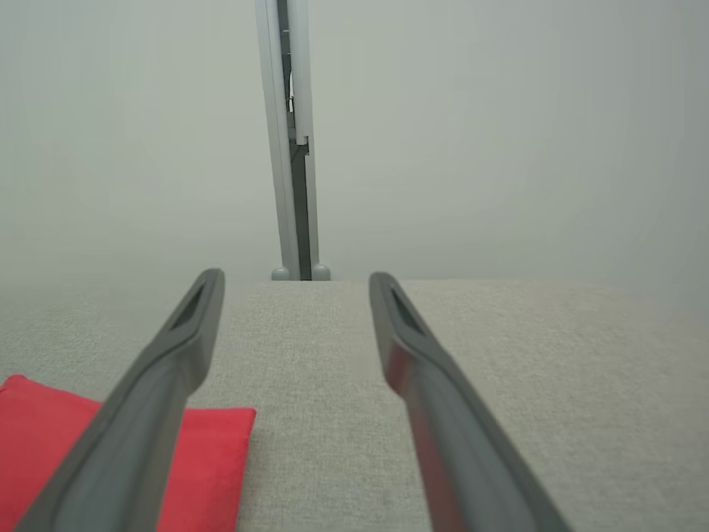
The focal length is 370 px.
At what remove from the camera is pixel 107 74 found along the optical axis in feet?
2.01

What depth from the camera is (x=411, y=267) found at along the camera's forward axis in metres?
0.76

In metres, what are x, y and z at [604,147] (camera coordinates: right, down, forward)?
(0.415, -0.197, 0.677)

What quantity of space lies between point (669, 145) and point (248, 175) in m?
0.72

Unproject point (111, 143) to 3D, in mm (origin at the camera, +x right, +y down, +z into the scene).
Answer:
(-463, -236, 655)

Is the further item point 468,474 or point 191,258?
point 191,258

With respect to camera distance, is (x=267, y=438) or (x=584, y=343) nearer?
(x=267, y=438)

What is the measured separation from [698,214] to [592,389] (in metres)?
0.65

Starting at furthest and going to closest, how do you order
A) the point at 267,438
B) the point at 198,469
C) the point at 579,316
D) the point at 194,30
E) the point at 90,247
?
the point at 90,247 → the point at 194,30 → the point at 579,316 → the point at 267,438 → the point at 198,469

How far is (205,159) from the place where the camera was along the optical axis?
67.1 cm

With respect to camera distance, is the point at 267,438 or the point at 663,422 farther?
the point at 663,422

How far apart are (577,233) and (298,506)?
28.59 inches

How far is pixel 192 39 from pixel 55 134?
13.06 inches

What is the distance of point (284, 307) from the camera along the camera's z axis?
1.251 ft

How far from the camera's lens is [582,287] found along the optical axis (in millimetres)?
439

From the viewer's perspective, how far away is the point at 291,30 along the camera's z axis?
24.13 inches

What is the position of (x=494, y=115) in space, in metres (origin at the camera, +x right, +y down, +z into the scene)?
(0.229, -0.250, 0.660)

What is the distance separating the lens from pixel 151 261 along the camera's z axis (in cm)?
74.4

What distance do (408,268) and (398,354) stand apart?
0.69 metres

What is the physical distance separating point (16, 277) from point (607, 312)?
43.54 inches

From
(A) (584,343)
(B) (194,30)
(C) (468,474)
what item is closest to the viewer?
(C) (468,474)

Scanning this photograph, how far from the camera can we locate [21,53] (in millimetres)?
594

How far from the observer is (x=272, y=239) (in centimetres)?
73.1
